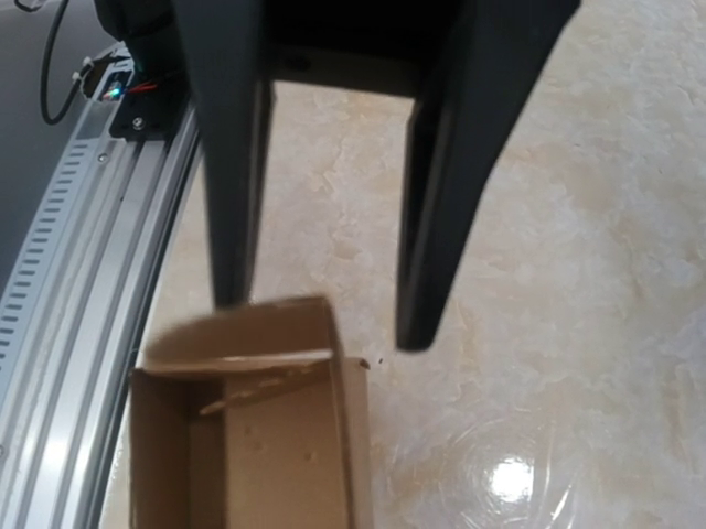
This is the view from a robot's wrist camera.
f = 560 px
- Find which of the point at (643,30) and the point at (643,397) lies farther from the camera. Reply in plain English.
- My answer is the point at (643,30).
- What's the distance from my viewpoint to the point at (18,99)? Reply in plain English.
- Somewhere near 57.1 centimetres.
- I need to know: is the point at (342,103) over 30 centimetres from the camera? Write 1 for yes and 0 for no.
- 1
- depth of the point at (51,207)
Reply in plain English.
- 48.2 centimetres, roughly.
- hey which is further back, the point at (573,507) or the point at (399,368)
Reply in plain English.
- The point at (399,368) is the more distant one.
